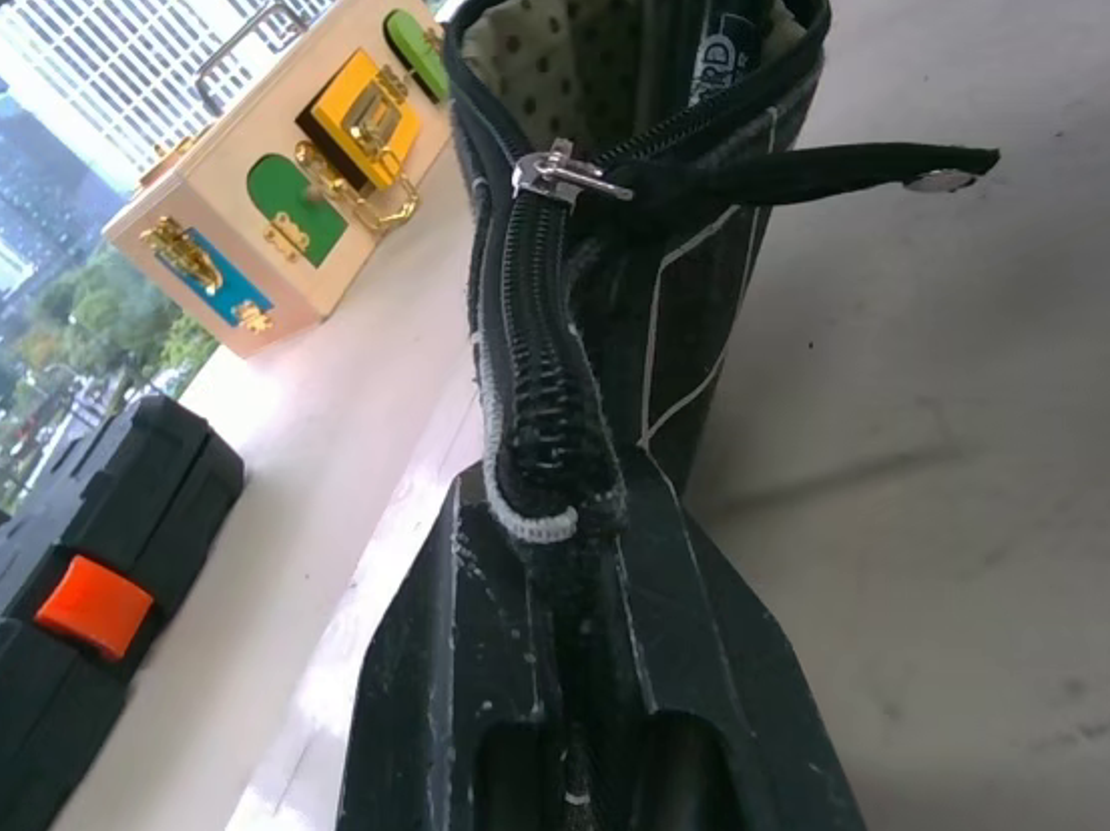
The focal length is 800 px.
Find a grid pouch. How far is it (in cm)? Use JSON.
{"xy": [621, 223], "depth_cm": 9.9}
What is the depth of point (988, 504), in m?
0.135
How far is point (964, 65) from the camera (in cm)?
22.5
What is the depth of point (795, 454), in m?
0.169
